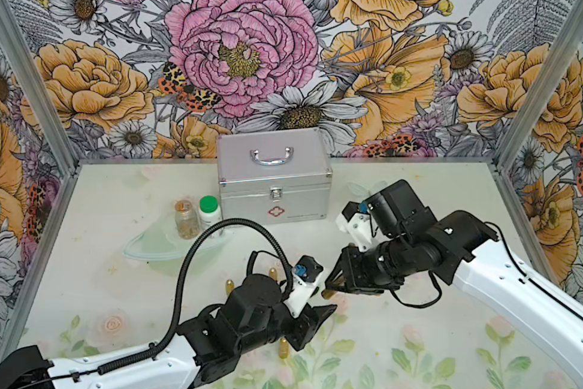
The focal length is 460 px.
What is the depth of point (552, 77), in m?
1.05
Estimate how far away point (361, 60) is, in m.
1.04
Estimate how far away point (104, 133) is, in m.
1.22
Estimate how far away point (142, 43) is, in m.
1.01
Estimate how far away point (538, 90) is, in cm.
108.8
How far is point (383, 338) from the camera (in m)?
0.92
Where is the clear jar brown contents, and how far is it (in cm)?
(186, 220), 103.8 cm
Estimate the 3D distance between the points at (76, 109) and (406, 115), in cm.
83.7
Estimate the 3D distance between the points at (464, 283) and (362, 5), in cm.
65.6
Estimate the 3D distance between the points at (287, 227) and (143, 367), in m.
0.60
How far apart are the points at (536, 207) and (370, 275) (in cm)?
70.4
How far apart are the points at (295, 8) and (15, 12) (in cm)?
58.4
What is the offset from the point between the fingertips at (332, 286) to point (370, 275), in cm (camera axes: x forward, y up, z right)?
-9.7, 3.5, 4.3
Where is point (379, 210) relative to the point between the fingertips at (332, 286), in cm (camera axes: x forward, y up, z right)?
-14.1, 13.2, 4.6
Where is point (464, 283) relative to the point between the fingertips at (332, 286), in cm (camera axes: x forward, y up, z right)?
-23.7, 4.7, 12.3
